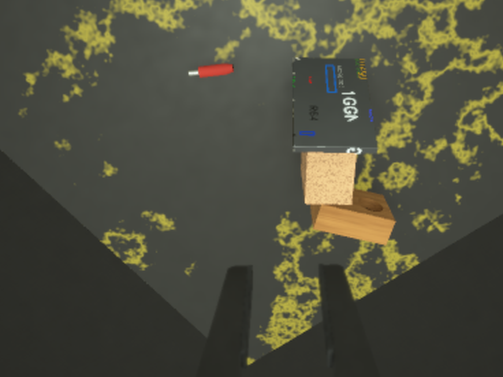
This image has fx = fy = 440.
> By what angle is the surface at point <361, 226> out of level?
0 degrees
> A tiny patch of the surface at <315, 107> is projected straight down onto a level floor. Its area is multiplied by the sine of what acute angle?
31 degrees
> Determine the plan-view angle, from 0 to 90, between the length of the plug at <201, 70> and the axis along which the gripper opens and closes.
6 degrees
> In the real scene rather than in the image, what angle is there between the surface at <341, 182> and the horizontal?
0 degrees
